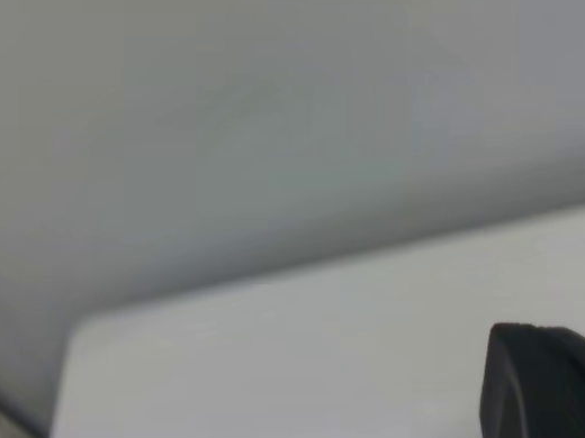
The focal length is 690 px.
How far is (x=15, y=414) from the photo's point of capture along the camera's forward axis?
3.145 ft

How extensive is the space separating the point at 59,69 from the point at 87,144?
8.7 centimetres

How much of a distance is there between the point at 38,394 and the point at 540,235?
0.664 metres

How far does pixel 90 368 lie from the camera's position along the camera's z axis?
2.422ft

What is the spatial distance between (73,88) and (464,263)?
41.6cm

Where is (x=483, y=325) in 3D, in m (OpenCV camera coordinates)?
(0.179, 0.100, 0.657)

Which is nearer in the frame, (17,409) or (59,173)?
(59,173)

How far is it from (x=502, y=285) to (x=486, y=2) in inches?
10.51

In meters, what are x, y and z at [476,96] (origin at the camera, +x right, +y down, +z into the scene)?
(0.178, -0.120, 0.675)

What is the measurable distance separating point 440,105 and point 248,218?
23.5 centimetres

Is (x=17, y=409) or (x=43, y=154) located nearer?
(x=43, y=154)

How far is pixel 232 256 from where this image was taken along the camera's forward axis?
79.1cm

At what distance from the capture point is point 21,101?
2.041 ft

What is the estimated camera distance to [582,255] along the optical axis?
68.1cm

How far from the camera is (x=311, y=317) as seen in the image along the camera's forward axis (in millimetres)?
714

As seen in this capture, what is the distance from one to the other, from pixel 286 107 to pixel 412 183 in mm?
175

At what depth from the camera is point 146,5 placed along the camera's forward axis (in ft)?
1.864

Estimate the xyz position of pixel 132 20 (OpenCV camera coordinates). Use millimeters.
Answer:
(-134, -167, 577)

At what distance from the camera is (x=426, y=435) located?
1.964ft

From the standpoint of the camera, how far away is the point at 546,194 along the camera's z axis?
777 mm

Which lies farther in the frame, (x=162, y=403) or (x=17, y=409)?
(x=17, y=409)
